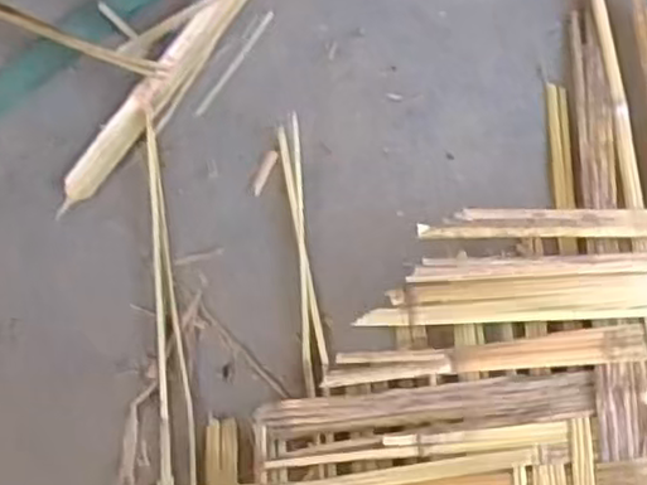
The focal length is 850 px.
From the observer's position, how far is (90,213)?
53.1cm

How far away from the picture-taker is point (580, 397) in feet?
1.478

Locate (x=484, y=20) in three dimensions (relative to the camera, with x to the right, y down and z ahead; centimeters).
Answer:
(10.2, -13.4, 53.8)

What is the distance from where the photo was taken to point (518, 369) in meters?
0.463

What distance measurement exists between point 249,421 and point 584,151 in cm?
25.0

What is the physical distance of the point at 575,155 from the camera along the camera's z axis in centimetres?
49.8

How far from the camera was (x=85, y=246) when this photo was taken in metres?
0.525

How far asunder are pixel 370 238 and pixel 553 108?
0.135 m

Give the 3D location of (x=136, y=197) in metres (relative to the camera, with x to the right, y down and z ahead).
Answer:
(-0.104, -0.024, 0.530)

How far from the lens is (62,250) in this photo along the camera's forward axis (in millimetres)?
529

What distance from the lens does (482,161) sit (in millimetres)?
513

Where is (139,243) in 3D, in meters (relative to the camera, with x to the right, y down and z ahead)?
(-0.102, 0.003, 0.522)

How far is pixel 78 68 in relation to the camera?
0.560 metres

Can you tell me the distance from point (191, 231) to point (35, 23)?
15.5 centimetres

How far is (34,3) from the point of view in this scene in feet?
1.865

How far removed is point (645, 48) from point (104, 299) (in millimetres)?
348
